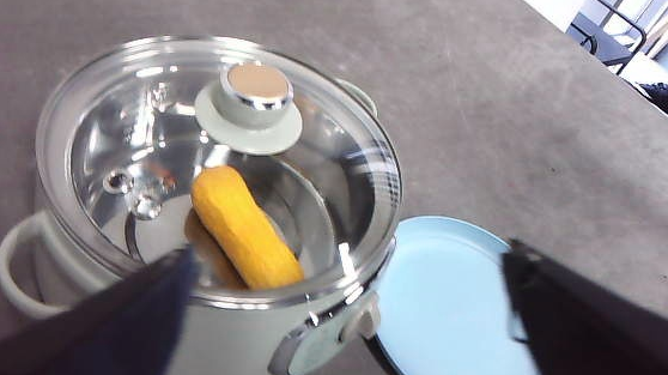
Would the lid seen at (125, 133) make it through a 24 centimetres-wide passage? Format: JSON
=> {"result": true}
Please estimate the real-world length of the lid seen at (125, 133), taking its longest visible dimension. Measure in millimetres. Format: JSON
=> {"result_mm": 241}
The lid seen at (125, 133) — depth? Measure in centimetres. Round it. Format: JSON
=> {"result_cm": 39}
